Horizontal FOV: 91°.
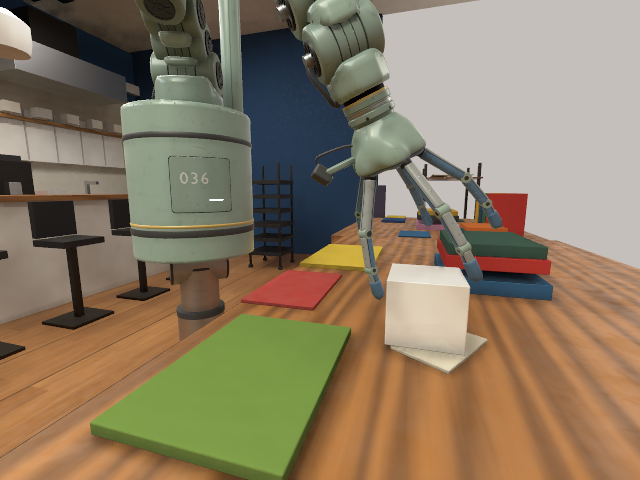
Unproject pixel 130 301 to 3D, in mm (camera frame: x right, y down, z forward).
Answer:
(-1802, 585, 2980)

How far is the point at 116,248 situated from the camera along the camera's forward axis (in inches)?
134.32

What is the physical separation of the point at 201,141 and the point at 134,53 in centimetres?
656.8

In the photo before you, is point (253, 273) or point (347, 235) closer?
point (347, 235)

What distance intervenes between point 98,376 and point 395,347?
1.997 metres

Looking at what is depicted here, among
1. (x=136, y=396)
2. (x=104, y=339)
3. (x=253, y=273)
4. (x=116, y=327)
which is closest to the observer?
(x=136, y=396)

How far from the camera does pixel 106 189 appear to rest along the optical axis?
5.161m

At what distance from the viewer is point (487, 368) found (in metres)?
0.414

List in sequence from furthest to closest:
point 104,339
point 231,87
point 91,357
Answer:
point 104,339 → point 91,357 → point 231,87

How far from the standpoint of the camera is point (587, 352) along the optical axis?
45.6 centimetres

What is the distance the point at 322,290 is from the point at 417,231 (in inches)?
46.51

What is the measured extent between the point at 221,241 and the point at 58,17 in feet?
19.822

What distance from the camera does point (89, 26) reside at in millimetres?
4713

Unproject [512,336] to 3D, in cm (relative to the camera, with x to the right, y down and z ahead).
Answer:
(31.1, 15.6, 50.6)

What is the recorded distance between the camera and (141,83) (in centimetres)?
562.4

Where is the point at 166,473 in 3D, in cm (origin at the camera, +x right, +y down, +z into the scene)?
(-12.7, 19.4, 26.0)

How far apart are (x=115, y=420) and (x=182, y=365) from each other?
0.098m

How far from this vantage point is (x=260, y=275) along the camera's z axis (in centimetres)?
390.0

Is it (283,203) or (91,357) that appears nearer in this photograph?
(91,357)

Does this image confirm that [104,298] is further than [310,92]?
No

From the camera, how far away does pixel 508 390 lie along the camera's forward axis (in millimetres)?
369

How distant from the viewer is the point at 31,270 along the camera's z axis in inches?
104.54

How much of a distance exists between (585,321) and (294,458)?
0.583m
